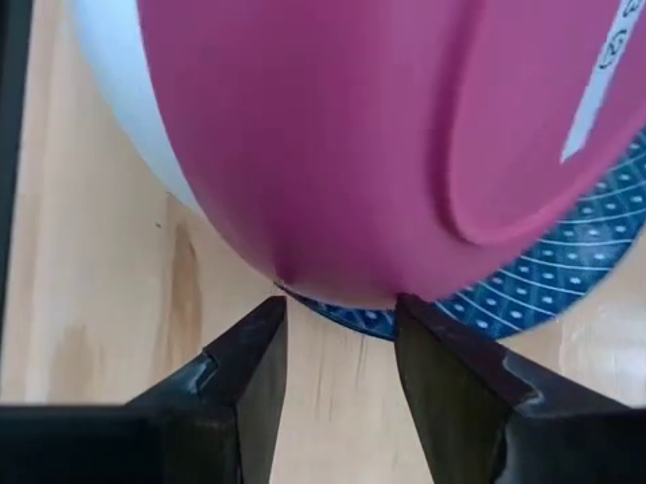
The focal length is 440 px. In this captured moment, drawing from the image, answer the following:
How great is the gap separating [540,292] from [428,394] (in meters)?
0.103

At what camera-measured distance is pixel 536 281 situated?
0.549ft

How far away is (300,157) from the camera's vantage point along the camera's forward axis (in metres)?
0.072

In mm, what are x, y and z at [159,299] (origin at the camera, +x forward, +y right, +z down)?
(149, -57, 20)

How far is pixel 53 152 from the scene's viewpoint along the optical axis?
0.135 m

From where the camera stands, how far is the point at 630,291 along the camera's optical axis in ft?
0.680

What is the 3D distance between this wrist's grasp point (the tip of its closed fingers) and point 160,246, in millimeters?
76

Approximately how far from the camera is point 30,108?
133mm

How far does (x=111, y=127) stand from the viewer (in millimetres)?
140

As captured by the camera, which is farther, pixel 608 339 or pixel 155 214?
pixel 608 339

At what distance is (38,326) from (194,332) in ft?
0.161

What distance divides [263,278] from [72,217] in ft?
0.220

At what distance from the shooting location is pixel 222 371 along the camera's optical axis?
6.5 centimetres

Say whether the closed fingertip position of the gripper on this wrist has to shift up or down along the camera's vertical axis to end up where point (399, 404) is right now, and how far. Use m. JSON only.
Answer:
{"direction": "down", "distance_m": 0.048}

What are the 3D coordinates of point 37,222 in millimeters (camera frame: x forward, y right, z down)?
(134, -91, -6)

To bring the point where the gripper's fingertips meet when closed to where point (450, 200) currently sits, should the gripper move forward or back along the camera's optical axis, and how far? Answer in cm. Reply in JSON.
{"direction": "back", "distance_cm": 2.6}

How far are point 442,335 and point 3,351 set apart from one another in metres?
0.133

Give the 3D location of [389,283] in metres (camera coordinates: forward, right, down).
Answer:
(0.096, 0.014, 0.009)

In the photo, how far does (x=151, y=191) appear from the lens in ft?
0.481

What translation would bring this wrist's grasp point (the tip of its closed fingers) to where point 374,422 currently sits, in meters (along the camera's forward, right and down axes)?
(0.065, 0.014, 0.054)

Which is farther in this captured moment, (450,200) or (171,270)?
(171,270)

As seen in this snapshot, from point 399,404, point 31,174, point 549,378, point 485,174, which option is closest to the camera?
point 549,378

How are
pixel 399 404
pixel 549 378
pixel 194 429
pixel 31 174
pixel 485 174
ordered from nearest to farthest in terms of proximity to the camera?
1. pixel 194 429
2. pixel 549 378
3. pixel 485 174
4. pixel 31 174
5. pixel 399 404

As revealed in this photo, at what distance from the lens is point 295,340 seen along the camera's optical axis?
16.6 centimetres

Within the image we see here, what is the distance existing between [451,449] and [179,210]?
114 mm

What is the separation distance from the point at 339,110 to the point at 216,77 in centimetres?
2.0

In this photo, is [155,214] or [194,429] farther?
[155,214]
